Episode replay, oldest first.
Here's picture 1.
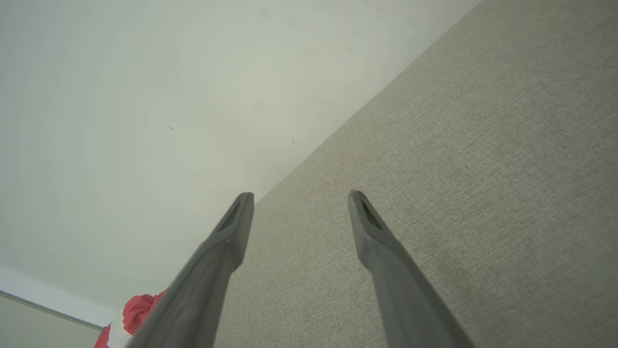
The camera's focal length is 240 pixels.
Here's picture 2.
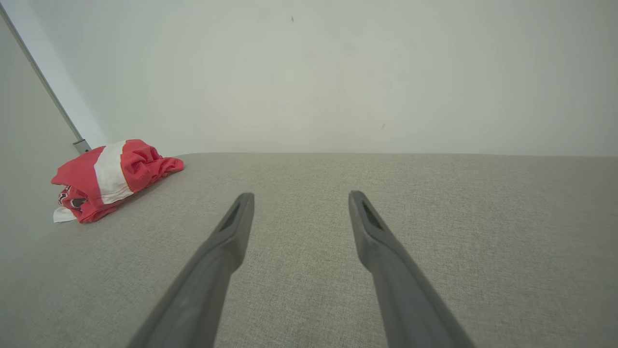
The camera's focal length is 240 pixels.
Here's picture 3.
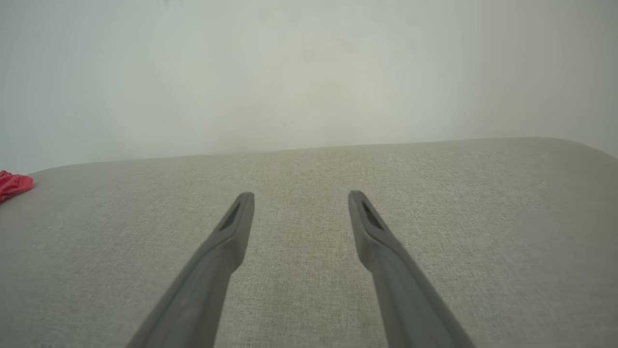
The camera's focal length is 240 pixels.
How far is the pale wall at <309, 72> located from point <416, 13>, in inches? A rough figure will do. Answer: About 8 inches.
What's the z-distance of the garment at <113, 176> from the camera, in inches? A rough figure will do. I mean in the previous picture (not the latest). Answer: The camera is 15 inches from the garment at <113, 176>.
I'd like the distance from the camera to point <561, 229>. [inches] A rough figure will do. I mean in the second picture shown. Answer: The depth is 8 inches.
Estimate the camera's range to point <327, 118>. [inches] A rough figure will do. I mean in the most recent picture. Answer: 20 inches, roughly.
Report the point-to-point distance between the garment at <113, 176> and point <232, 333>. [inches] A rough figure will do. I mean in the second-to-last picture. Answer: I'd say 14 inches.
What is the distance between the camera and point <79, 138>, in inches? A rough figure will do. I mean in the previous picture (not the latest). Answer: Looks like 36 inches.
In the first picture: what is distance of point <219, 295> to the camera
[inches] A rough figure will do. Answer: Depth: 3 inches.
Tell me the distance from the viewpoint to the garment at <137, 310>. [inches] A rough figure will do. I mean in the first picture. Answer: 19 inches, roughly.
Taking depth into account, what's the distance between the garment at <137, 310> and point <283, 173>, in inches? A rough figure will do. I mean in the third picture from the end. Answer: Approximately 18 inches.
